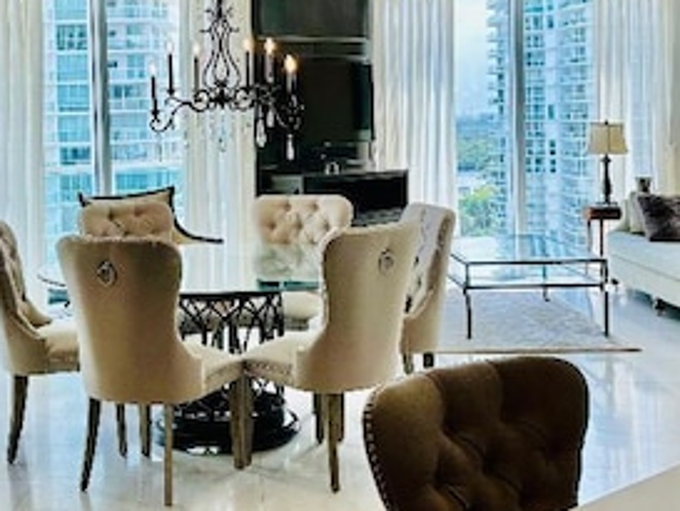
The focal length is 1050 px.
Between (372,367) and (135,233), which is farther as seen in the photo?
(135,233)

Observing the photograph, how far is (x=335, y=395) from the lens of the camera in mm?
4257

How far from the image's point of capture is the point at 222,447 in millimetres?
4626

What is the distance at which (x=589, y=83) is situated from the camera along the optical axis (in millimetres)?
9023

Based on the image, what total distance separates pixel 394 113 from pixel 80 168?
284cm

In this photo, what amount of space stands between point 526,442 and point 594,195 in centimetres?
756

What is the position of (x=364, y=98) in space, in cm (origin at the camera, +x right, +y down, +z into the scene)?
(20, -132, 884)

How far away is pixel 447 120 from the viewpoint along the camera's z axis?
29.4ft

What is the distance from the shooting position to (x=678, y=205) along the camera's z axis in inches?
315

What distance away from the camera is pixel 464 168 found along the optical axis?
926 centimetres

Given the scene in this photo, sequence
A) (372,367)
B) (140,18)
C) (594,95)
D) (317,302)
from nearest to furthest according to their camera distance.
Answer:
(372,367)
(317,302)
(140,18)
(594,95)

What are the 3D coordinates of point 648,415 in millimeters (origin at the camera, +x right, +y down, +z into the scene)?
(1409, 719, 5168)

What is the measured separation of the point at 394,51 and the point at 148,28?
2214 mm

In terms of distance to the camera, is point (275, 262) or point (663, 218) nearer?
point (275, 262)

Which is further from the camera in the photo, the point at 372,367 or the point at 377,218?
the point at 377,218

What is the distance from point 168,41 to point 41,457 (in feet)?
12.9

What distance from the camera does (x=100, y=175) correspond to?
7.41m

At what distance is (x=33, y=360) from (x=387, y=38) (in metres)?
5.21

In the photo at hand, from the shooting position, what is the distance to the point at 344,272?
406 cm

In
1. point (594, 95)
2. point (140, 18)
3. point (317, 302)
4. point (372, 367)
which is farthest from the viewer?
point (594, 95)

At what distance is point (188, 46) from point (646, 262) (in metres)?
3.60

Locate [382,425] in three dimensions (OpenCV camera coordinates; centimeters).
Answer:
(6, 26, 168)

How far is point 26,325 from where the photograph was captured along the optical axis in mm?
4432
